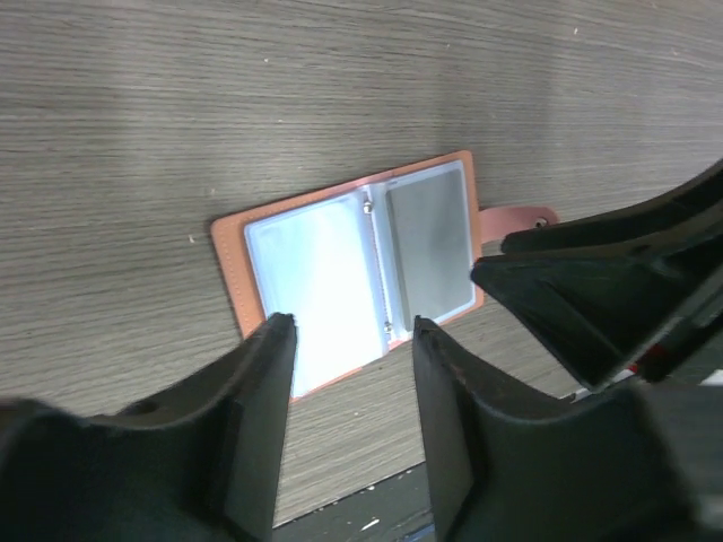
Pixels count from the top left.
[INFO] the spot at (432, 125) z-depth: 249 millimeters
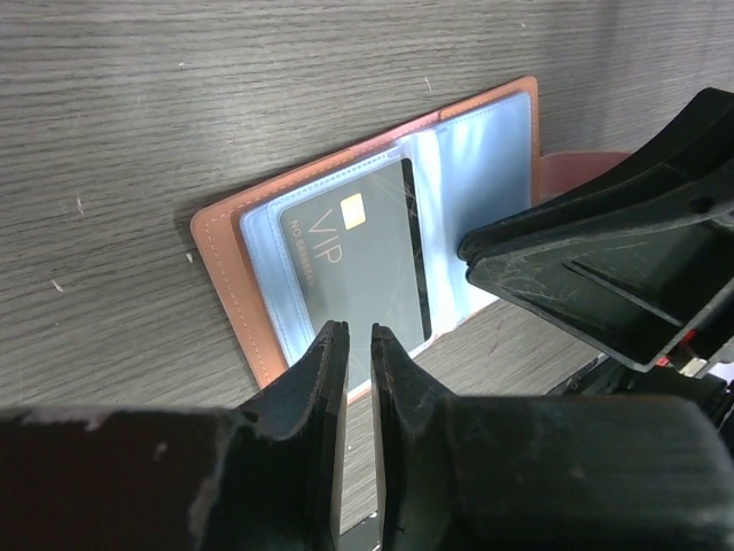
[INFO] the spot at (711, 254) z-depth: 158 millimeters
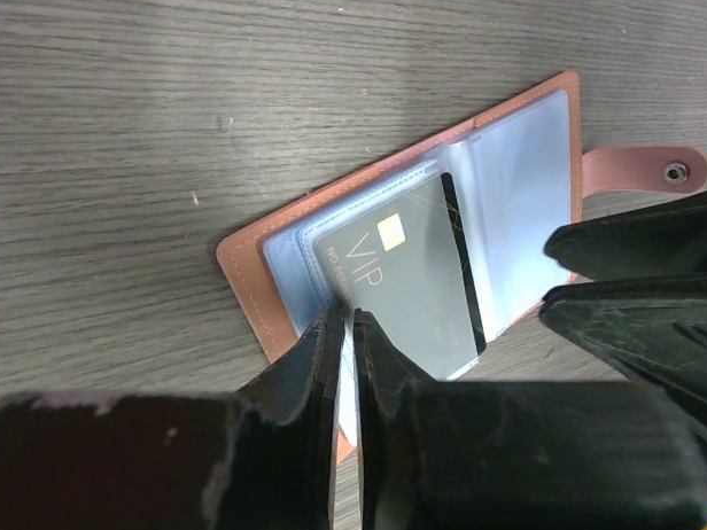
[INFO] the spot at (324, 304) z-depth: 150 millimeters
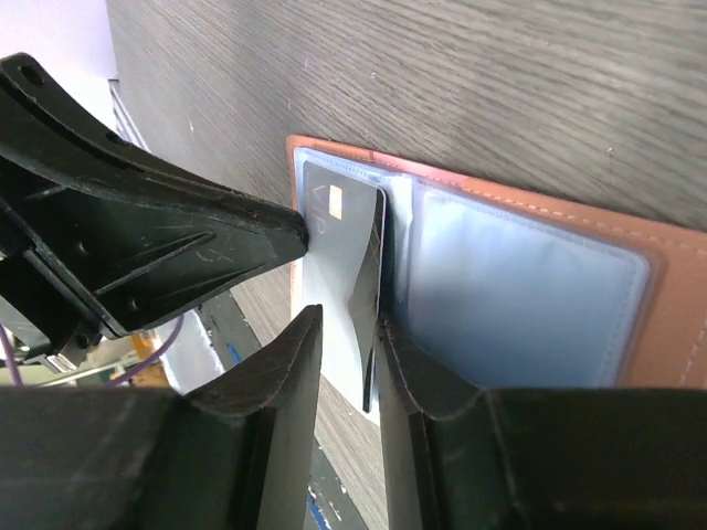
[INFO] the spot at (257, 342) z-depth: 304 millimeters
